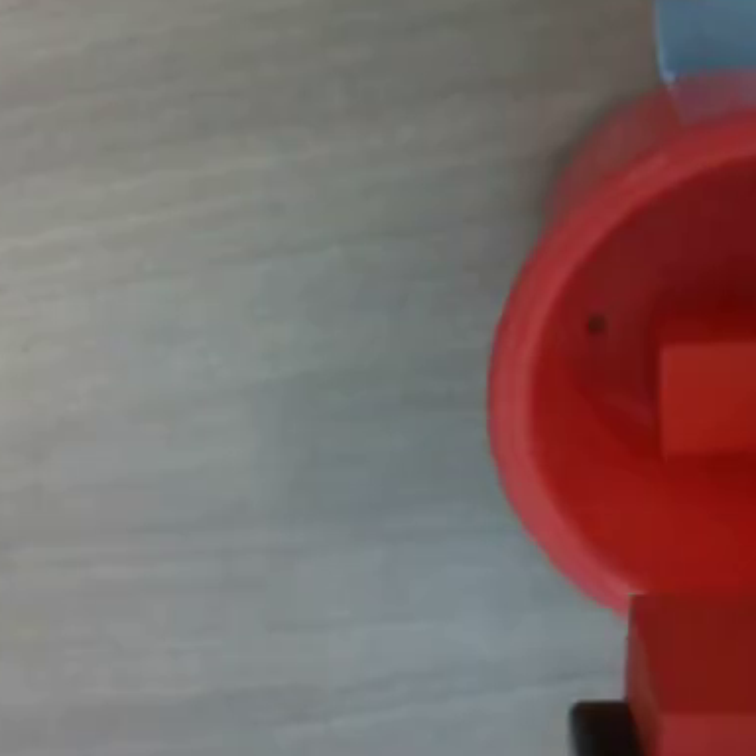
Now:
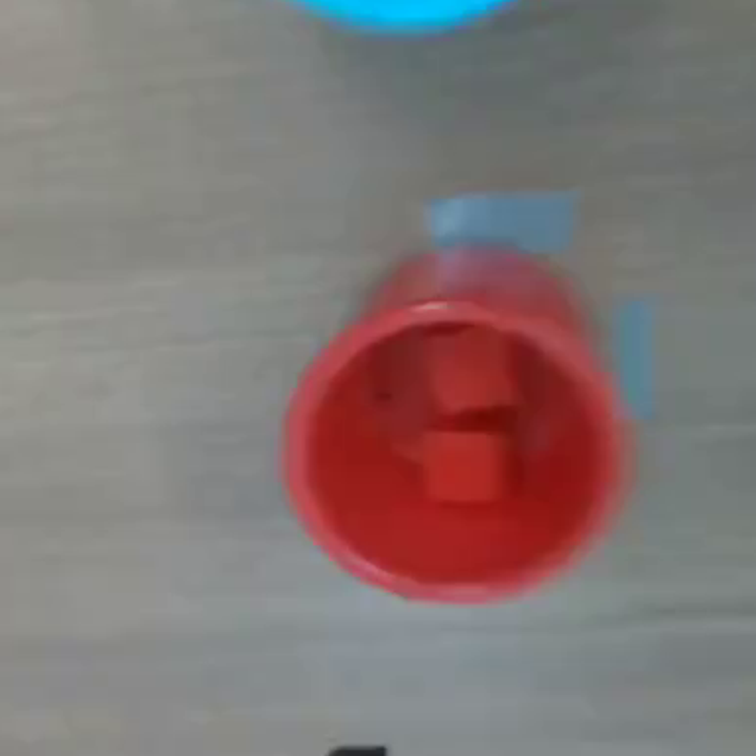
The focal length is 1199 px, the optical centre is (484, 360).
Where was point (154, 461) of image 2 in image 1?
[267, 441]
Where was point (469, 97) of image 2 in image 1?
out of view
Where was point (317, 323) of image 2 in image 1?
[489, 214]
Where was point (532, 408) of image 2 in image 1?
out of view
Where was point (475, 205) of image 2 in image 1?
out of view
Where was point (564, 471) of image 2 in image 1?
out of view
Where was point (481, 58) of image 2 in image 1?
out of view
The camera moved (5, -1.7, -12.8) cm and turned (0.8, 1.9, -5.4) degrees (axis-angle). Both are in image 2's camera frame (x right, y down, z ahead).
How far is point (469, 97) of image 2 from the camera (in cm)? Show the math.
Same point in image 1: out of view, so can't triangulate
Depth by eye ≈ 36.1 cm
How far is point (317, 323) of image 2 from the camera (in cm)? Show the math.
Same point in image 1: (489, 214)
Lens distortion: small
With the camera's turn undone = (489, 214) rotated by (-0.8, -1.9, 5.4) degrees = (462, 230)
Parallax in x = 462 − 317 = 145 px
Pixels from centre = 462 − 484 = -22 px
Depth = (focal length × move right − pixels from centre × move ahead) / parallax = (1199 × 5 − (-22) × (-12.8)) / 145 = (5995 − 281.6) / 145 = 5713.4 / 145 = 39.4 cm
